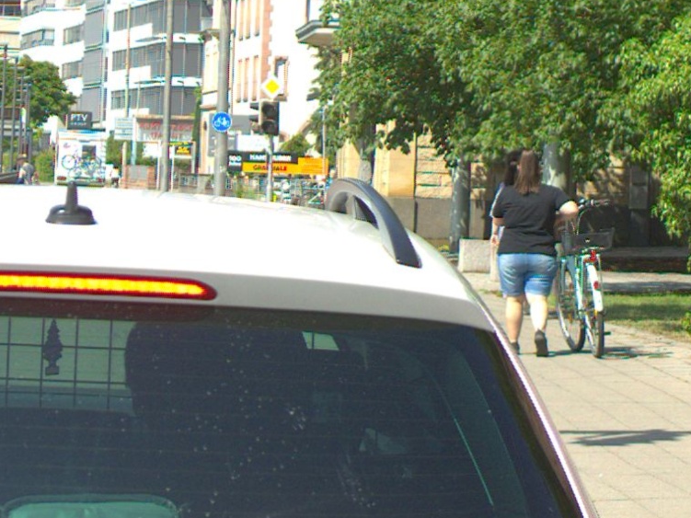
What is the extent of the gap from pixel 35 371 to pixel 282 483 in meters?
0.41

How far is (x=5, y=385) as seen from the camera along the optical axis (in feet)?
12.4

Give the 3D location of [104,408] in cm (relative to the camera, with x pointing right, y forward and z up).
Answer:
(-30, 393, -19)

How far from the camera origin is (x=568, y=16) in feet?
131

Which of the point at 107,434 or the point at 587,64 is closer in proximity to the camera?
the point at 107,434

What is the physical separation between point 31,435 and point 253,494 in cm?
28

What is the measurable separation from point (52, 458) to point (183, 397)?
0.20 meters

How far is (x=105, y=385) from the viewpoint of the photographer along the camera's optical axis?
380cm

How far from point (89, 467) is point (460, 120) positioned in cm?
4854

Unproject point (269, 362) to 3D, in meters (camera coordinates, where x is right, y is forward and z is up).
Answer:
(-0.09, 3.94, -0.13)

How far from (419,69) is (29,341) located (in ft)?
158

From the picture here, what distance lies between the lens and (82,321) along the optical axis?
12.9 ft

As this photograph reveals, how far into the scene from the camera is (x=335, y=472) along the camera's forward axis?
3.71 meters

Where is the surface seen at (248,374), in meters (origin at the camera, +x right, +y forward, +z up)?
(-0.12, 3.88, -0.14)

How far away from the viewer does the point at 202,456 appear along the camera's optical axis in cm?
367

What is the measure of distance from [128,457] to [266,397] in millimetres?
184

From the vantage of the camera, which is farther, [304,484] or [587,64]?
[587,64]

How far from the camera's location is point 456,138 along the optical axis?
194ft

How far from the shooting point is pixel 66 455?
12.5 feet

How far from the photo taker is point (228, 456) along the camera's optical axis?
12.4ft
